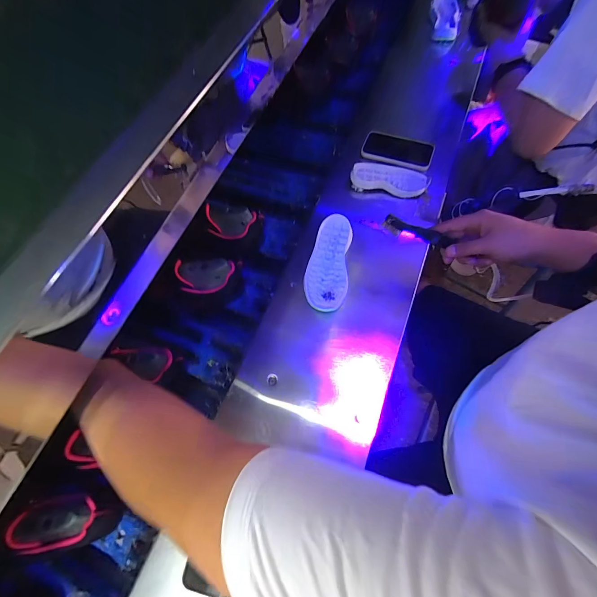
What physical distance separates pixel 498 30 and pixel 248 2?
658 millimetres

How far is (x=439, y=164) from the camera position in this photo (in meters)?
0.707

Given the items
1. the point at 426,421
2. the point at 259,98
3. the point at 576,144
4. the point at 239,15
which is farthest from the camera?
the point at 426,421

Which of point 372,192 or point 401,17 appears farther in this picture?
point 401,17

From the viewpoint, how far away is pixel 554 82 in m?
0.474

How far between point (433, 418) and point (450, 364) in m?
0.572

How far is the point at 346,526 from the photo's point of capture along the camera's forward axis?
15.4 cm

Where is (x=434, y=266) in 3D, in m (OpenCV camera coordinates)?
(0.348, -0.082, 0.787)

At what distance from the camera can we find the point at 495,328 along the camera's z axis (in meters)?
0.653

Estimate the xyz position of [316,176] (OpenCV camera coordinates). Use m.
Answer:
(0.044, -0.301, 0.760)

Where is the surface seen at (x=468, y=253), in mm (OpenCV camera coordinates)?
(252, -66, 456)

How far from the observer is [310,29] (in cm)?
97.6

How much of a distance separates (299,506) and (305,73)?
0.889m

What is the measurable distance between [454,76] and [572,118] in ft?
1.560

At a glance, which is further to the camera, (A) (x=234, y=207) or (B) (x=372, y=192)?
(B) (x=372, y=192)

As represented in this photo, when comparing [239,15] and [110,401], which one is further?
[239,15]

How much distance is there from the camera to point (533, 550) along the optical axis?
11.9 cm

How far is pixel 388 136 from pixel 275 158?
28.4 cm

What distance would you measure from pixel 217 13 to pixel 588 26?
92.8cm

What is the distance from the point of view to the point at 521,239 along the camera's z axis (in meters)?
0.419

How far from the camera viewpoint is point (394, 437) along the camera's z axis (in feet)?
3.710

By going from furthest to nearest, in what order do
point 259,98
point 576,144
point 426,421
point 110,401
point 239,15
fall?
point 426,421, point 239,15, point 259,98, point 576,144, point 110,401

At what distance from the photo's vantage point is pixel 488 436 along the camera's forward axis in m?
0.253
